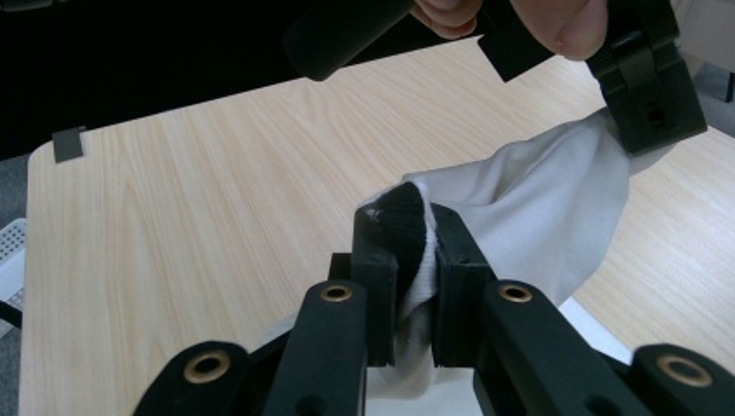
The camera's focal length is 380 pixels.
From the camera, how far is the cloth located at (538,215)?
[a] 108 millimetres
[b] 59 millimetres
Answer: [a]
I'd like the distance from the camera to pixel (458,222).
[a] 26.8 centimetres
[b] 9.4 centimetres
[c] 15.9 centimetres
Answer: [b]
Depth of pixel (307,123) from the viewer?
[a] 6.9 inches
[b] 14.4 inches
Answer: [b]
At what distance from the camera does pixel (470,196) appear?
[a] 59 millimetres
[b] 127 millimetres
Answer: [b]
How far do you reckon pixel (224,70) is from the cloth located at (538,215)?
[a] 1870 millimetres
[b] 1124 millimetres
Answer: [b]
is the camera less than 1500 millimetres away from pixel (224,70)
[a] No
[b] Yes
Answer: [b]
